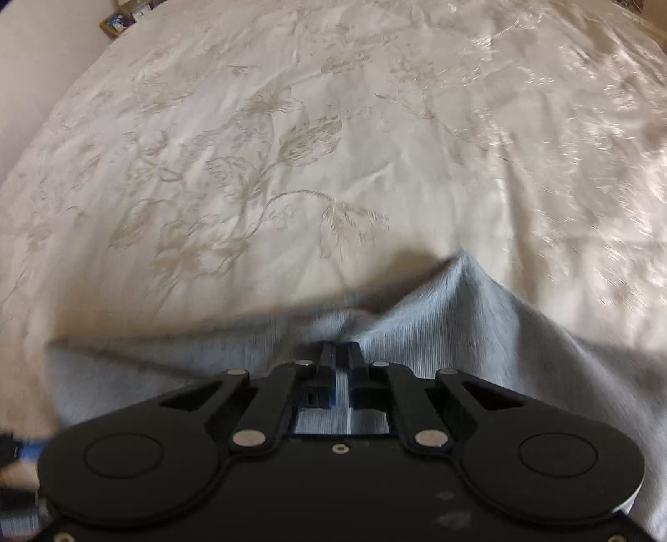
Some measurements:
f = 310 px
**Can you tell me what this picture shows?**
A black two-fingered gripper is positioned over a rumpled grey cloth lying on a shiny cream fabric with a floral leaf pattern.

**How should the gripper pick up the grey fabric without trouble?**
Pinch a raised fold of the cloth gently and lift it slowly so it doesn't snag or slip.

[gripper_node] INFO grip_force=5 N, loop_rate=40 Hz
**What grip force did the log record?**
The log recorded a grip force of 5 N.

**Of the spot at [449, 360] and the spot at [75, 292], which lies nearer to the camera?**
spot at [449, 360]

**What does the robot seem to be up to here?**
It seems to be handling a piece of soft cloth, perhaps to pick it up or fold it, though the exact goal isn't clear.

